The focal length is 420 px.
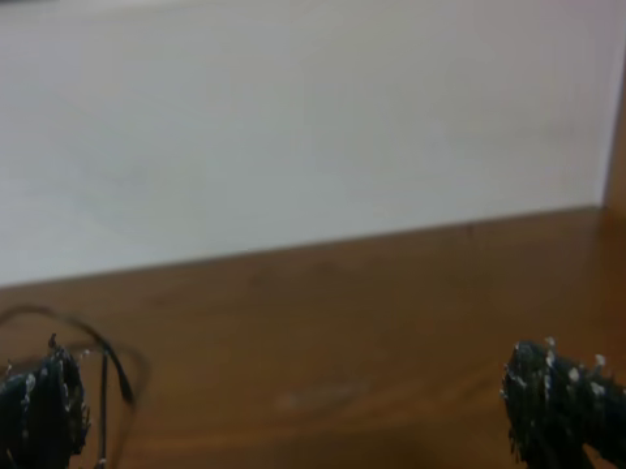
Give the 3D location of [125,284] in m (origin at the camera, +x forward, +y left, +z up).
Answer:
(0.587, 0.267, -0.071)

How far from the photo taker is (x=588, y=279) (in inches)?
19.86

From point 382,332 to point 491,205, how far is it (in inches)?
13.46

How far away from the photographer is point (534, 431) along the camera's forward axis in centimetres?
8.9

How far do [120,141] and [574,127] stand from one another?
0.654 metres

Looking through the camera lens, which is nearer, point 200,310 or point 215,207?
point 200,310

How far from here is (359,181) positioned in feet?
2.070

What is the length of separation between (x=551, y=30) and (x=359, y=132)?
28.8 centimetres

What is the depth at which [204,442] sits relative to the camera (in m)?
0.338

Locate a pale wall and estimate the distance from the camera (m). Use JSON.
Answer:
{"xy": [262, 130], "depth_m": 0.581}

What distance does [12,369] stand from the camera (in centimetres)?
43.6

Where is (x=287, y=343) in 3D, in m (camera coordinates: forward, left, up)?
(0.444, 0.027, -0.114)

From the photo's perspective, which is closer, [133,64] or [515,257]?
[133,64]

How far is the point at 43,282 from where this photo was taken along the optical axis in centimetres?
61.5

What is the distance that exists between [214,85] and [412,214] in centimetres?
34.7

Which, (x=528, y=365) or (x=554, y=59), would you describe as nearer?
(x=528, y=365)

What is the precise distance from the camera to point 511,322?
1.465ft

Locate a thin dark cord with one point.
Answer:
(43, 313)

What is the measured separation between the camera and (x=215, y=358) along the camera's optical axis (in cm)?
43.0
